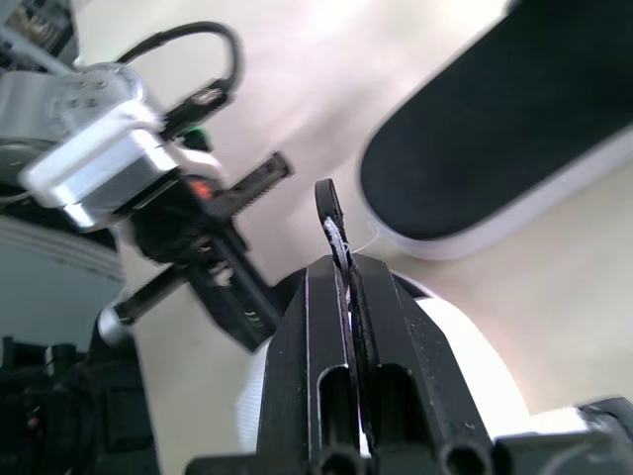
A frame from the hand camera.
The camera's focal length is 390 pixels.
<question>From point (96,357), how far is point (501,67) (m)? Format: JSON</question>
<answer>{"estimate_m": 0.419}</answer>
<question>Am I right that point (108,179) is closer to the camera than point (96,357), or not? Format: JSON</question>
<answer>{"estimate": true}</answer>
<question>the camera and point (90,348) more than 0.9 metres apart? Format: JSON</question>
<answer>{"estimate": false}</answer>
